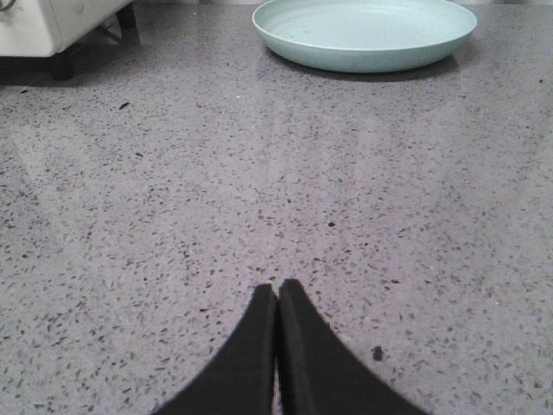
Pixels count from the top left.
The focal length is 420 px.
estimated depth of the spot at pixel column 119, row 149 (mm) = 267
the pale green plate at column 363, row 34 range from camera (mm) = 429
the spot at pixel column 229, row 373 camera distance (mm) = 72
